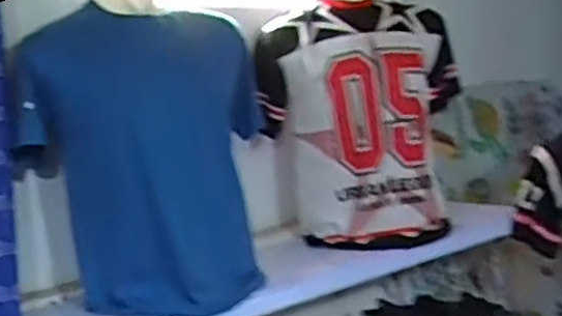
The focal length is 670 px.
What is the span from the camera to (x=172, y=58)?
1162 millimetres

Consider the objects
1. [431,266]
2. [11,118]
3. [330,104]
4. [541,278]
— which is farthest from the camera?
[541,278]

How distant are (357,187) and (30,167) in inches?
26.37

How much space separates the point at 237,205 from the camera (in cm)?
123.3

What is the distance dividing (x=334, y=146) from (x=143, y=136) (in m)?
0.458

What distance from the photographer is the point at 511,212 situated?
4.996 ft

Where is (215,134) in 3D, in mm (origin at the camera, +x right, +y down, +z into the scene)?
(-118, -43, 1214)

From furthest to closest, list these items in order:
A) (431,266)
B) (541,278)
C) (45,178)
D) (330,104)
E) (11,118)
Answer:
(541,278)
(431,266)
(330,104)
(45,178)
(11,118)

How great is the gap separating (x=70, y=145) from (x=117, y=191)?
127 mm

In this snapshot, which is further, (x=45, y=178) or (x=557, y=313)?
(x=557, y=313)

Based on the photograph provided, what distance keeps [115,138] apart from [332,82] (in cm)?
50.0

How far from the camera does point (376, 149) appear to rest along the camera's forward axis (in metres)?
1.431

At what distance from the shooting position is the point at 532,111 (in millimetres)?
1988

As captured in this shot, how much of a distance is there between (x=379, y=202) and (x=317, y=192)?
0.145m

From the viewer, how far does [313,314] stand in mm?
1656

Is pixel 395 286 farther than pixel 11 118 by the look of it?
Yes

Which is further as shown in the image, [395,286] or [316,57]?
[395,286]

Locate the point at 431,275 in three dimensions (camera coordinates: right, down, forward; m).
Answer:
(0.357, 0.278, 1.608)

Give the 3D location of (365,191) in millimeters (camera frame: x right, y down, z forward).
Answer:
(182, 71, 1447)

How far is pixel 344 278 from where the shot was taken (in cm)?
156.5

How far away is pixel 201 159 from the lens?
1.190 meters

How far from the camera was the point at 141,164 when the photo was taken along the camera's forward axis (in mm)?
1162

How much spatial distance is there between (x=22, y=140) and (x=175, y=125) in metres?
0.255
